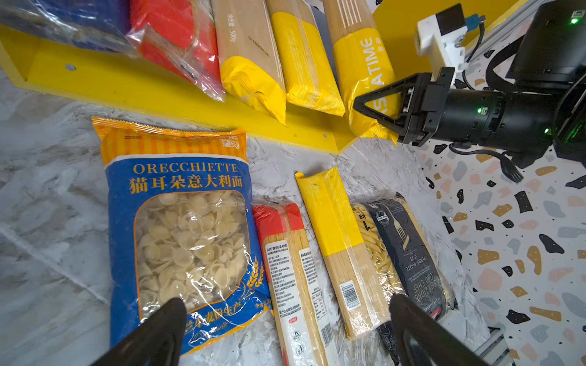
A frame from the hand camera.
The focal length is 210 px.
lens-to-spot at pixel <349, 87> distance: 28.1 cm
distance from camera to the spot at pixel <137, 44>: 14.7 cm
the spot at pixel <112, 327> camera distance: 18.7 cm
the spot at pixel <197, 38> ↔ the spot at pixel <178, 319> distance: 19.3 cm
